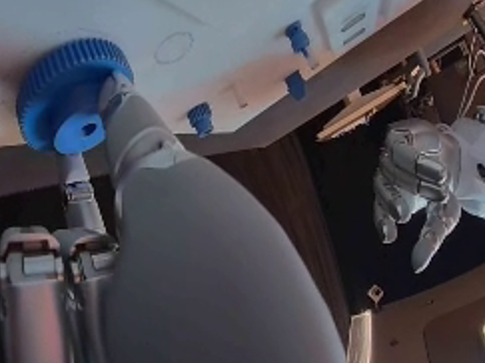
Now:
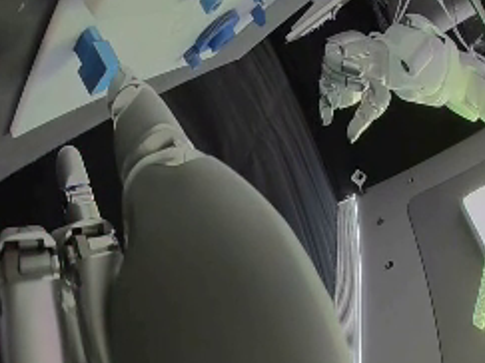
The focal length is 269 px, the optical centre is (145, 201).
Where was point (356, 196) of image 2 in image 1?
[371, 312]
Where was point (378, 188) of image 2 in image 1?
[394, 307]
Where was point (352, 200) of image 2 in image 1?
[366, 316]
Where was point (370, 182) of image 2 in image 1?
[386, 299]
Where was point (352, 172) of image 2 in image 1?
[369, 287]
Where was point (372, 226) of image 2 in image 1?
[385, 347]
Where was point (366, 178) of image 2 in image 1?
[383, 295]
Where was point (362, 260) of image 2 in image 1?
out of view
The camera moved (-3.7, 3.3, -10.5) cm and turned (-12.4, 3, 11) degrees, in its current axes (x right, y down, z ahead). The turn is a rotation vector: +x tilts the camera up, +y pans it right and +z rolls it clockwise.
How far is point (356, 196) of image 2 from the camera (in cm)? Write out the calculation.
Match in image 1: (371, 312)
Lens distortion: too large to triangulate
Estimated depth ≈ 230.2 cm
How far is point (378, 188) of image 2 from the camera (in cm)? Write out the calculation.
Match in image 1: (394, 307)
Lens distortion: too large to triangulate
Estimated depth ≈ 214.4 cm
